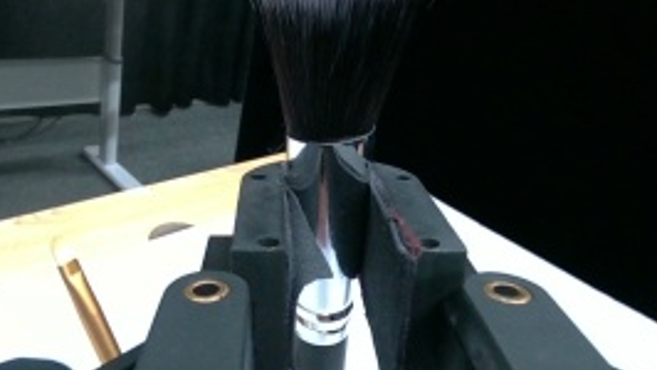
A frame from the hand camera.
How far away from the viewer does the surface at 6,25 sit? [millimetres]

1404

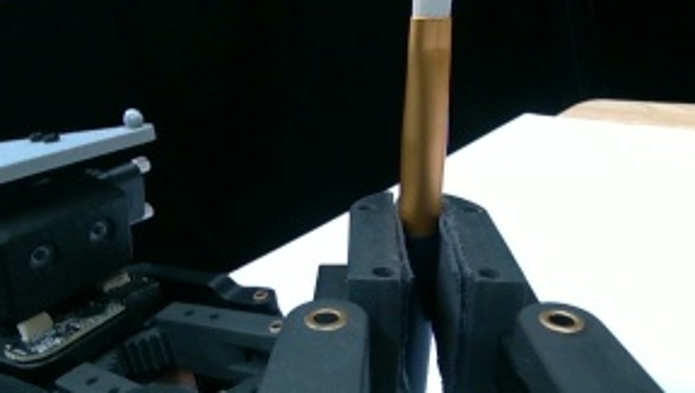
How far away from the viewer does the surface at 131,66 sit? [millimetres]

1056

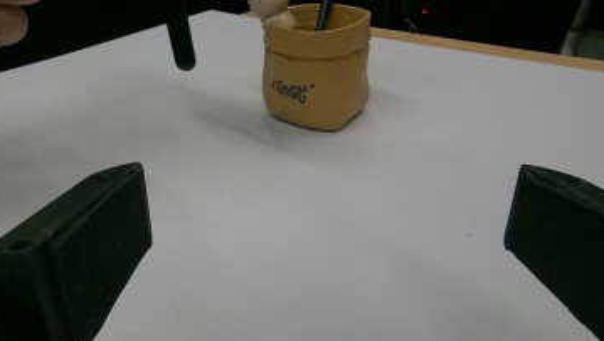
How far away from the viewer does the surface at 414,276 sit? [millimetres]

171

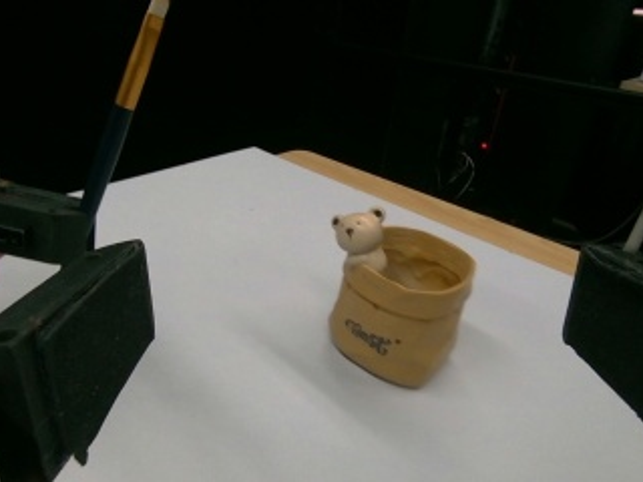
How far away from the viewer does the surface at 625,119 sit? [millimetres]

1516

